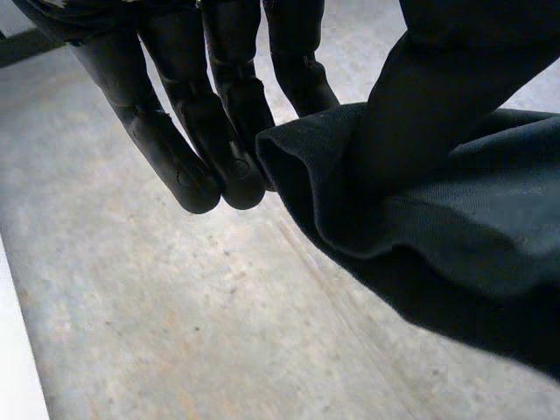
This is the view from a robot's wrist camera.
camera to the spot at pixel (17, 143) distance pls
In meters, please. 0.940 m
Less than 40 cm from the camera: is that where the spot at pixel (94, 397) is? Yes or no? no
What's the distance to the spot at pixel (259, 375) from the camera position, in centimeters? 65.3 cm
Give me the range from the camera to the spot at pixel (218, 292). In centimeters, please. 73.0 cm
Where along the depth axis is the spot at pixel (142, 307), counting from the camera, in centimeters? 72.3 cm
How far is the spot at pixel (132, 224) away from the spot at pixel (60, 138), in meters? 0.371 m
